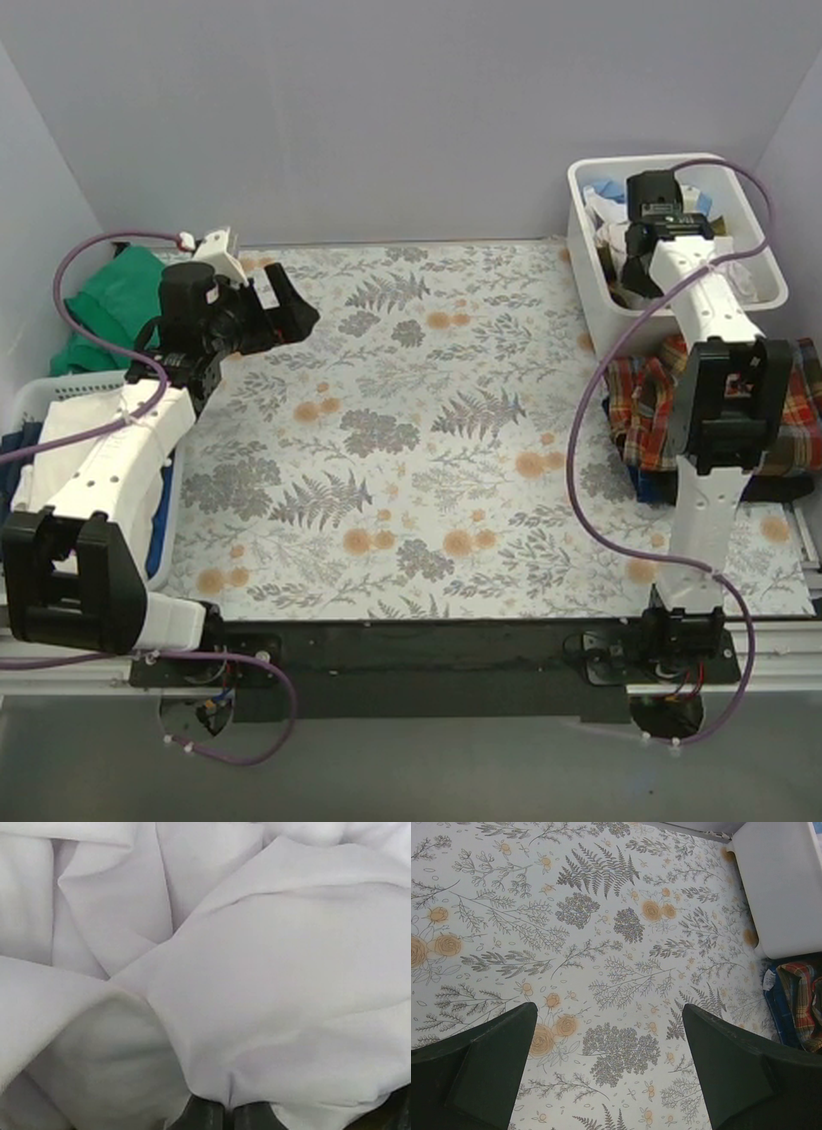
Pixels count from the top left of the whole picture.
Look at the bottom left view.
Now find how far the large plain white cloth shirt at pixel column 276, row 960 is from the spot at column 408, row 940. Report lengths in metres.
around 0.036 m
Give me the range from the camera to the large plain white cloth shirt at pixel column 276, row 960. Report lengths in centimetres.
around 12.7 cm
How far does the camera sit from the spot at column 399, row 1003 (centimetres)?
around 13.0 cm
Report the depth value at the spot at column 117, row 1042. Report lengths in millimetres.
around 128 mm
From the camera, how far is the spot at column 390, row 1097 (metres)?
around 0.144 m
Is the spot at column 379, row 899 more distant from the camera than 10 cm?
yes
